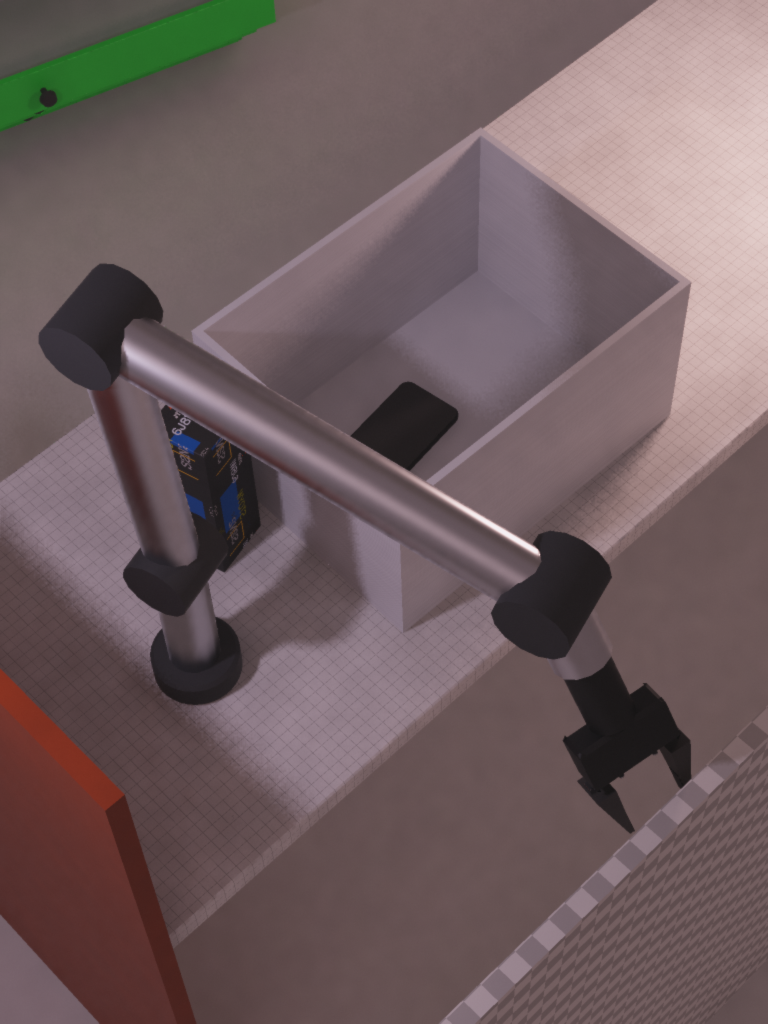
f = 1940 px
The spot at (49, 418) sits 2.94 metres from the camera.
The range from the camera to the spot at (492, 408) is 2.12 metres.
In camera coordinates, the spot at (553, 272) has a depth of 2.11 metres.
The spot at (511, 206) has a depth from the camera of 2.09 metres.
The estimated depth of the spot at (122, 421) from the camera is 1.58 metres.
The spot at (16, 102) lies at roughly 3.00 metres from the camera.
The spot at (673, 135) has a depth from the camera of 2.35 metres.
